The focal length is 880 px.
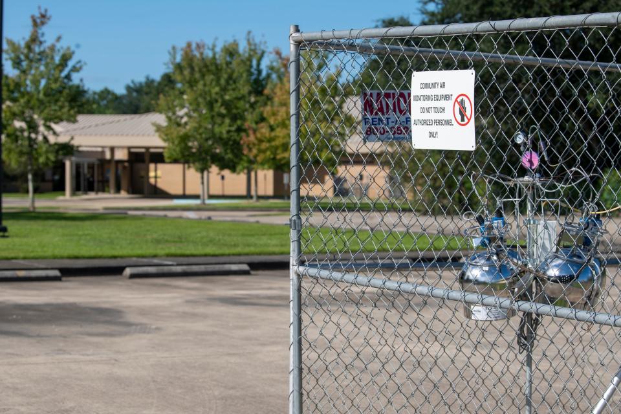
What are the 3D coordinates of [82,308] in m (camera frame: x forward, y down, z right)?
(10.77, 1.25, -2.80)

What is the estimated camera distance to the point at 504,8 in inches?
1195

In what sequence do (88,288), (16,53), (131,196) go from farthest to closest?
(131,196)
(16,53)
(88,288)

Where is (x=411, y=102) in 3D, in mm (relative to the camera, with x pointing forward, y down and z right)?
(4070, -485, 470)

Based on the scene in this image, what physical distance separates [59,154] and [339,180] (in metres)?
30.6

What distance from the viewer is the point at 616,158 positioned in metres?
3.85

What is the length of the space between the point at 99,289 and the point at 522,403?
7552 mm

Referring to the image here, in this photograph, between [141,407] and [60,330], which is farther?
[60,330]

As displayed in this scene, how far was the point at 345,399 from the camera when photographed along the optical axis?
6598 millimetres

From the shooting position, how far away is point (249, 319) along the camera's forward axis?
33.1 ft

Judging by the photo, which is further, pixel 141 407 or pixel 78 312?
pixel 78 312

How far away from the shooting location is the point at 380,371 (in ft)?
15.9

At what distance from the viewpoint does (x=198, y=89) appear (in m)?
43.8

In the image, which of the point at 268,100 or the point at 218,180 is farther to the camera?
the point at 218,180

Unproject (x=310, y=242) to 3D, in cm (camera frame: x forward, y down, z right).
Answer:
(496, 20, 0)

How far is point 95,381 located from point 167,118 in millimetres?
38374

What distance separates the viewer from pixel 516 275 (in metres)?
4.45

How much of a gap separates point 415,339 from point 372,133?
479 cm

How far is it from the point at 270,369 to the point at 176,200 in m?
44.6

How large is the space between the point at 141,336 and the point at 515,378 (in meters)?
5.01

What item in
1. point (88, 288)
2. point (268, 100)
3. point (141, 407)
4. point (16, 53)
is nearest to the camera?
point (141, 407)

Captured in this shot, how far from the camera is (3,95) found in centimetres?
3372

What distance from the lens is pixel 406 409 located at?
6.34 metres
